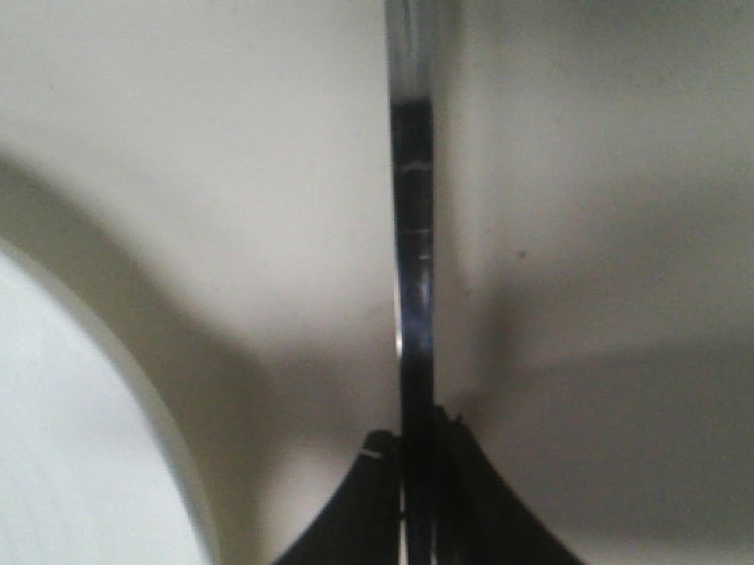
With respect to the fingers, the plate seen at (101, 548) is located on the left.
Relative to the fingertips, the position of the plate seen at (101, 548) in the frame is lower.
